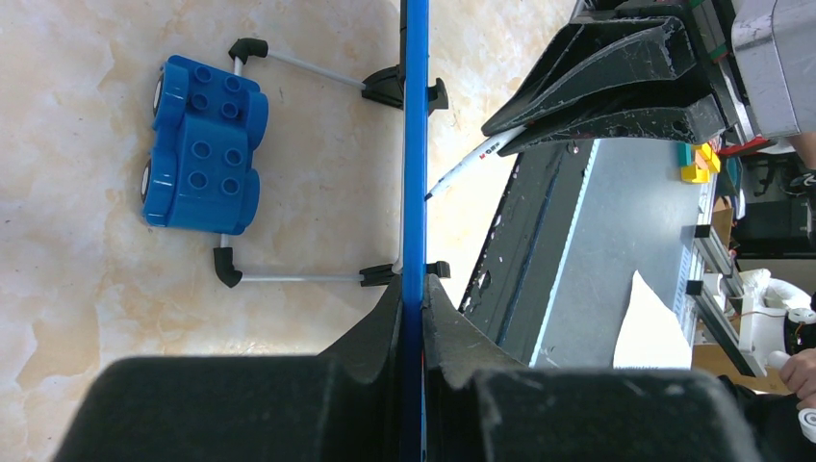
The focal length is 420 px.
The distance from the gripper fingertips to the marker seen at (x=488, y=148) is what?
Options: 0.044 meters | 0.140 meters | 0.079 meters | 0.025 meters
0.140 meters
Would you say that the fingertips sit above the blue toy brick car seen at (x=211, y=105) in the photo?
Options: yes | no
no
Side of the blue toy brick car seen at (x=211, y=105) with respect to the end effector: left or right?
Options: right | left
left
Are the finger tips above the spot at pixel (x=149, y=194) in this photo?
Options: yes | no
no
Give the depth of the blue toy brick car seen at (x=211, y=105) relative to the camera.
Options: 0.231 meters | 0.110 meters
0.231 meters
